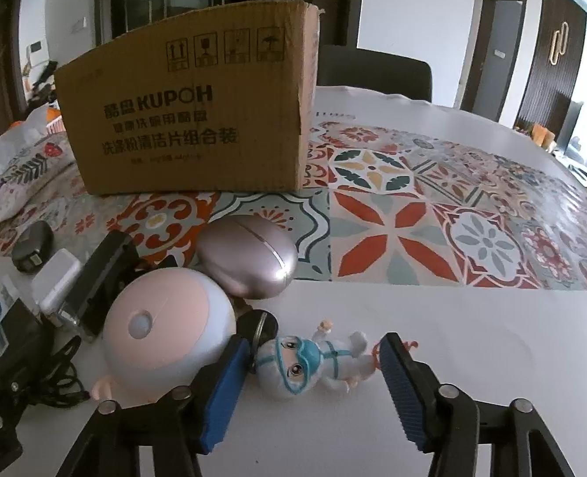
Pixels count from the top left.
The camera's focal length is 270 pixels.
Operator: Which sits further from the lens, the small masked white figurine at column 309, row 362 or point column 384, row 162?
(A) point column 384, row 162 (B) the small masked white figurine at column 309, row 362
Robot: (A)
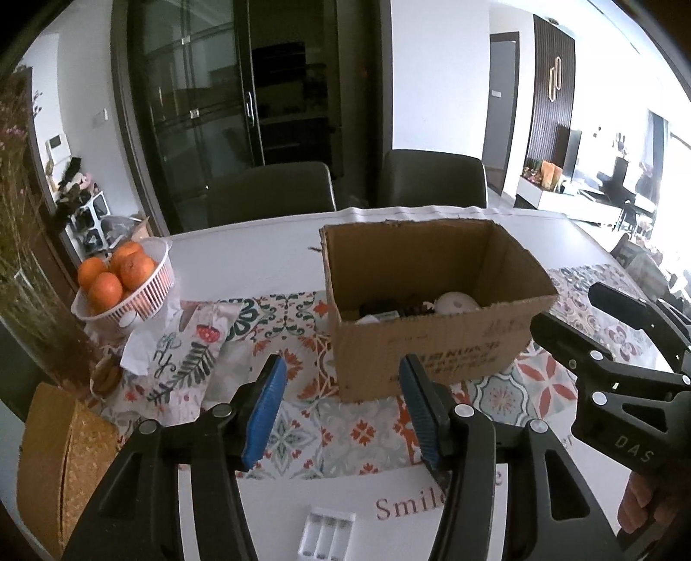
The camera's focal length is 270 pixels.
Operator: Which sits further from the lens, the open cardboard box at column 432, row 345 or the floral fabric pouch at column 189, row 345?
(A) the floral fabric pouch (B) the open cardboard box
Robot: (A)
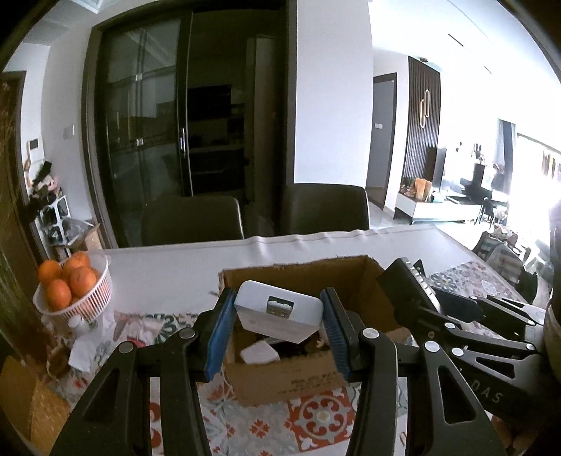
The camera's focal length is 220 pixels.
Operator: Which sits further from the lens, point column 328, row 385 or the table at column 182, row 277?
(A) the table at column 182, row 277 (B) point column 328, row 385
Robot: (A)
